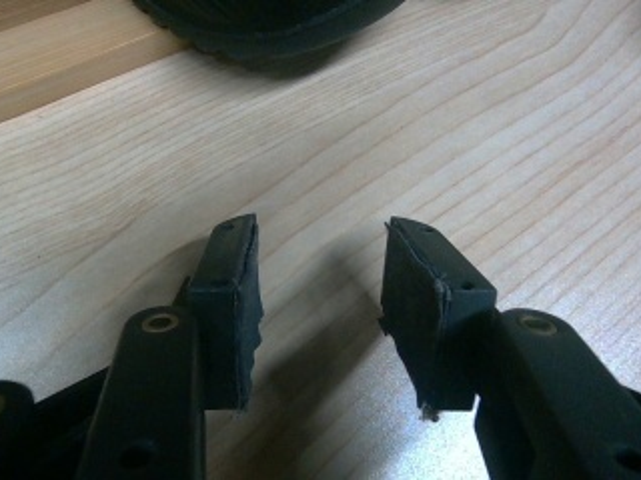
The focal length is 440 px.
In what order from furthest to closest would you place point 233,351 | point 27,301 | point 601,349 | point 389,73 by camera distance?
point 389,73, point 601,349, point 27,301, point 233,351

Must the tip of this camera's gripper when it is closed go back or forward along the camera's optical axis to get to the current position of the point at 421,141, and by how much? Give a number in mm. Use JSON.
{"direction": "forward", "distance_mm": 23}

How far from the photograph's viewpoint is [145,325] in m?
0.067

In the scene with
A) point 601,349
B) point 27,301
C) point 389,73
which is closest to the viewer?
point 27,301

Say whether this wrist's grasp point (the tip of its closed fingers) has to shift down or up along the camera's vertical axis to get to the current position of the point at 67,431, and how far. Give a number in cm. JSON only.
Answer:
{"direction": "down", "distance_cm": 2.0}

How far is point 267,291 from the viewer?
4.38 inches

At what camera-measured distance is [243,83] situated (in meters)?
0.134

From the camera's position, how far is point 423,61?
14.9 cm

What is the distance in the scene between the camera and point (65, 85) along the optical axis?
119mm

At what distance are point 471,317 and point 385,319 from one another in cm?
3.9

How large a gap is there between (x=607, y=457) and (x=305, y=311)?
72 mm

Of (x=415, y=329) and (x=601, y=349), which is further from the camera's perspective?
(x=601, y=349)

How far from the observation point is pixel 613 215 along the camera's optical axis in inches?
5.41

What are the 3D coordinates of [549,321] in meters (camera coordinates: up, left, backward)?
(-0.013, -0.036, -0.071)

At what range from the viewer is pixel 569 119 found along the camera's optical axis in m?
0.149

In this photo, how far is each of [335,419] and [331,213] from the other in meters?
0.054

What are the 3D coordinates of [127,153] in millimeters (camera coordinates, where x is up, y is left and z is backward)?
(25, 55, -119)

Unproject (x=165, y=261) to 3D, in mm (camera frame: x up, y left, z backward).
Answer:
(-5, 40, -110)

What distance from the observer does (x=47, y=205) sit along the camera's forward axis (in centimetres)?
11.0

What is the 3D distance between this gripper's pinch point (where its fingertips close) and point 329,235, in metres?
0.011

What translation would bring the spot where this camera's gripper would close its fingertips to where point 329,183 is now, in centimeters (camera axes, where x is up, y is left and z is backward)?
(2.4, -0.3, -1.2)

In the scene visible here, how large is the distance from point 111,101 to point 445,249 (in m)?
0.104

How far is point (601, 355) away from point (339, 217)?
0.254 ft

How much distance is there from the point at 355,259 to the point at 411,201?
0.025 meters

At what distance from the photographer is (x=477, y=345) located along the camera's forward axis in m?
0.074

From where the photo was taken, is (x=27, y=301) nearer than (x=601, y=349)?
Yes

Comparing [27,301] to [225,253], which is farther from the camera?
[27,301]
